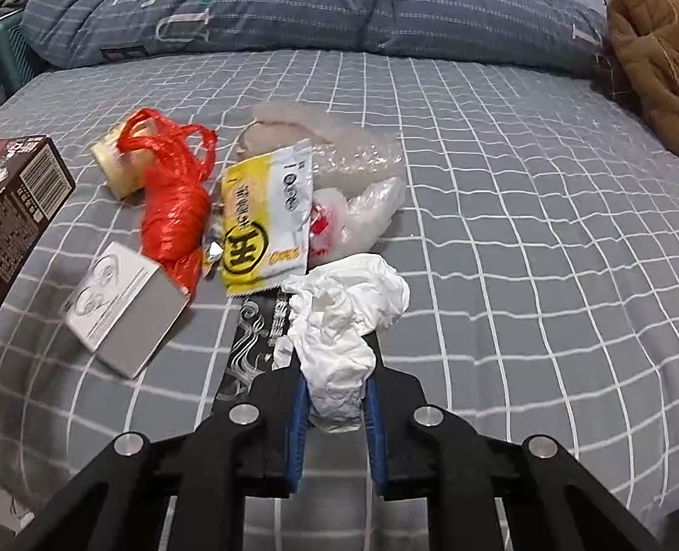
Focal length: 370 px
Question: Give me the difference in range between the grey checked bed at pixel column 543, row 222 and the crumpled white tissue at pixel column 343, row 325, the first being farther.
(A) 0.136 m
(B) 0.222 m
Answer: (B) 0.222 m

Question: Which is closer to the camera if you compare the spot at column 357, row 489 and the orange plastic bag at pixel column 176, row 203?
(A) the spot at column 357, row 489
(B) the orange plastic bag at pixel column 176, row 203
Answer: (A) the spot at column 357, row 489

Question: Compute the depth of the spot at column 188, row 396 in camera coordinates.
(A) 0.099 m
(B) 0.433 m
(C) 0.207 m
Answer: (C) 0.207 m

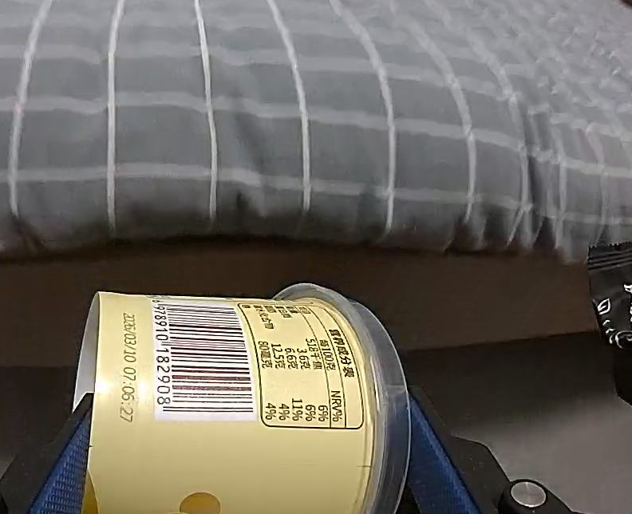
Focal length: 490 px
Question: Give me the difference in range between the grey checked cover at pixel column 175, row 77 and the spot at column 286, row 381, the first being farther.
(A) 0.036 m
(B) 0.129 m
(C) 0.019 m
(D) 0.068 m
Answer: (B) 0.129 m

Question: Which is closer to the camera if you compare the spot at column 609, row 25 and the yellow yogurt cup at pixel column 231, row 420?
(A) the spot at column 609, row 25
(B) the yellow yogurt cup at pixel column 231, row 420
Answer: (B) the yellow yogurt cup at pixel column 231, row 420

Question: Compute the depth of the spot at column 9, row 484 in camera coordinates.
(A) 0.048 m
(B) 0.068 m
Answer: (B) 0.068 m

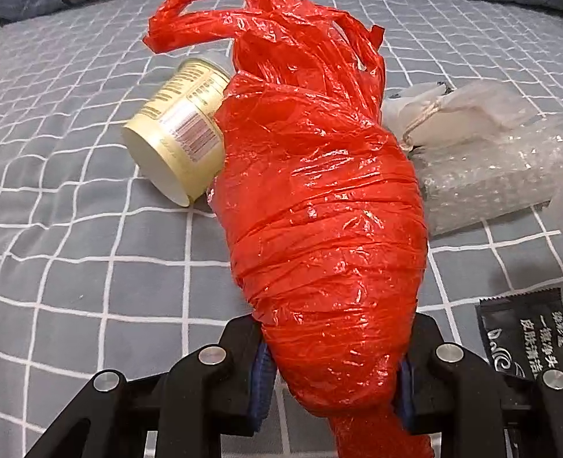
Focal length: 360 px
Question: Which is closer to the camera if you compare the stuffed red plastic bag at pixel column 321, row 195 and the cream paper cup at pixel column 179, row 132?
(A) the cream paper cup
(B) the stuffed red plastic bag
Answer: (B) the stuffed red plastic bag

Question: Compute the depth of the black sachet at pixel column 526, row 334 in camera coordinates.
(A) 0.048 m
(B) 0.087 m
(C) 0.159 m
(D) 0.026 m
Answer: (C) 0.159 m

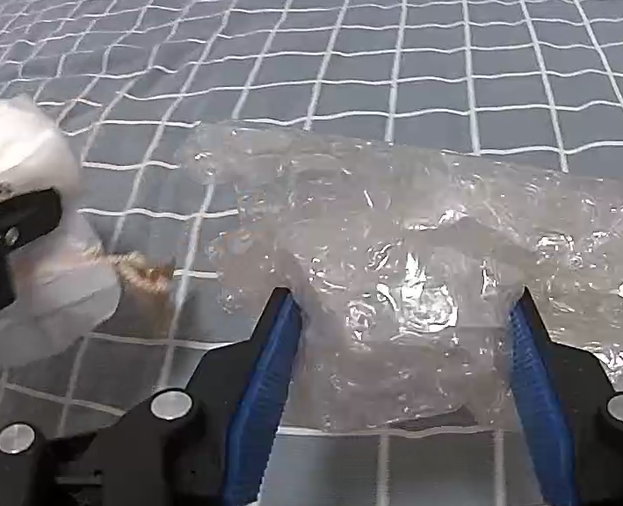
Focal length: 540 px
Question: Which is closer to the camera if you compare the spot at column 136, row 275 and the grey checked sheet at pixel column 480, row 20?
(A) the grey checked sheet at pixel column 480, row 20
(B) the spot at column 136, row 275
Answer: (B) the spot at column 136, row 275

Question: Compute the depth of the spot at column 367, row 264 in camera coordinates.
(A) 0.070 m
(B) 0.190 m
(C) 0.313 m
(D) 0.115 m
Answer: (D) 0.115 m

